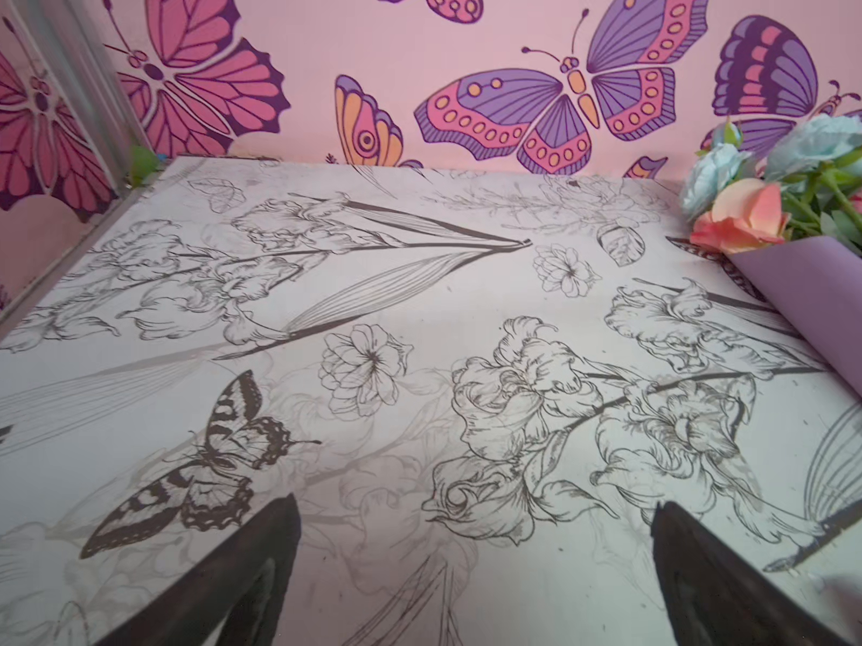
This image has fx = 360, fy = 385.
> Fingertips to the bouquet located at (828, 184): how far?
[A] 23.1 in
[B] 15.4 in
B
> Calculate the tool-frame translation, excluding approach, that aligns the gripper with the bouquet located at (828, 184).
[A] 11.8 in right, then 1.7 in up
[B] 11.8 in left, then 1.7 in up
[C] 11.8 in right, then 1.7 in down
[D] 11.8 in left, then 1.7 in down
A
